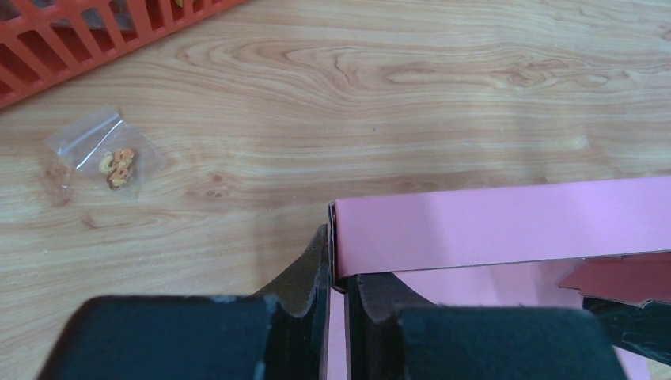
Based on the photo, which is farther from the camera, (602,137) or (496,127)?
(602,137)

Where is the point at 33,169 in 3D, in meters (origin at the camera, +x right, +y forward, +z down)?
(-0.184, 0.202, -0.014)

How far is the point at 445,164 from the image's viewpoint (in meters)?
0.282

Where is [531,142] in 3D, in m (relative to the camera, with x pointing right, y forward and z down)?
(0.174, 0.311, -0.046)

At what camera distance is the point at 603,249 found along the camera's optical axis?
93 mm

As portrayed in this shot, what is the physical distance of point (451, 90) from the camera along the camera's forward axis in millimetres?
299

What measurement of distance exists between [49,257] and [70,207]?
30 millimetres

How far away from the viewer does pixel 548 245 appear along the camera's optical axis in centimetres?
9.4

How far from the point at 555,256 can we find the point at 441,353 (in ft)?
0.261

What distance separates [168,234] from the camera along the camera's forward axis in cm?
21.5

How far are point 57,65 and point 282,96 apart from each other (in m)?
0.134

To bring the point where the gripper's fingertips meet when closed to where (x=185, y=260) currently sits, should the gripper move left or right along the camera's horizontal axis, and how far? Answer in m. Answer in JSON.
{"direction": "left", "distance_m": 0.097}

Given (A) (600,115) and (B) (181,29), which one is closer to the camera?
(B) (181,29)

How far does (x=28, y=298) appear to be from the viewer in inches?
7.44

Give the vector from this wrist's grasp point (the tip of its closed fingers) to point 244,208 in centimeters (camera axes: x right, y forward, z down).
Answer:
(-6.4, 8.1, -0.7)

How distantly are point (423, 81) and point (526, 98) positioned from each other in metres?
0.109

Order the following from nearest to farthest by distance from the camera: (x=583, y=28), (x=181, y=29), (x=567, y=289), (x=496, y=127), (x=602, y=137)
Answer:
(x=567, y=289), (x=181, y=29), (x=496, y=127), (x=602, y=137), (x=583, y=28)

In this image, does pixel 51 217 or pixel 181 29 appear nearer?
pixel 51 217

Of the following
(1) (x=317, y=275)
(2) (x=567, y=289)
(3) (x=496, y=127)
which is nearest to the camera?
(1) (x=317, y=275)

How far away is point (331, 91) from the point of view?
26.7 cm

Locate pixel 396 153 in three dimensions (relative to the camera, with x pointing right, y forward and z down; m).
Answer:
(0.044, 0.271, -0.032)

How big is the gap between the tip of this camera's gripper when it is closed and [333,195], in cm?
10.2

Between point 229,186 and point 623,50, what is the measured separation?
441 millimetres

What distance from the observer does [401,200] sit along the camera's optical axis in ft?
0.328

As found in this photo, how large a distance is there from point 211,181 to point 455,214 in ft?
0.583

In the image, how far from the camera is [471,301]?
0.541 feet

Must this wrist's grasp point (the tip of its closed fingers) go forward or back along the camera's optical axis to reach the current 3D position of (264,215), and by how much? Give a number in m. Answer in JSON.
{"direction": "forward", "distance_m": 0.084}
